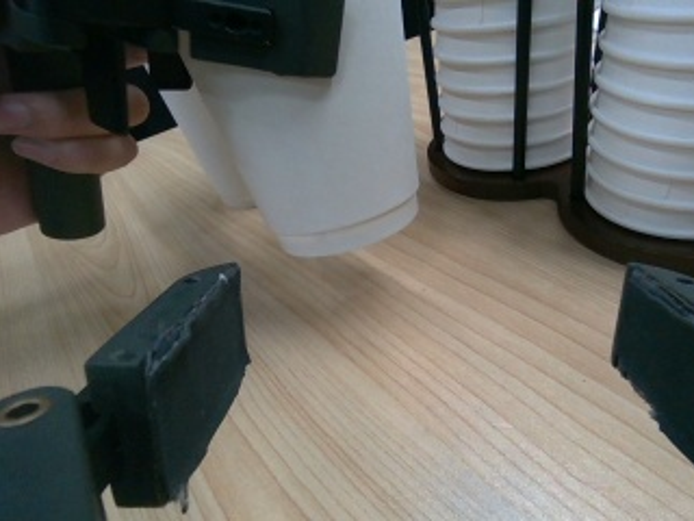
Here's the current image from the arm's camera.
the point at (640,24) distance from lens (centimeters): 16.0
depth reading for the point at (651,37) (centimeters): 15.8
the point at (564,315) depth value (centimeters): 18.6
camera-to-point at (250,498) distance (centimeters): 15.5
est. distance the point at (250,498) to the point at (315,283) (centimeters): 10.7
the point at (651,37) to the point at (684,111) dist (centimeters): 2.9
the point at (315,283) range from camera (centimeters): 23.9
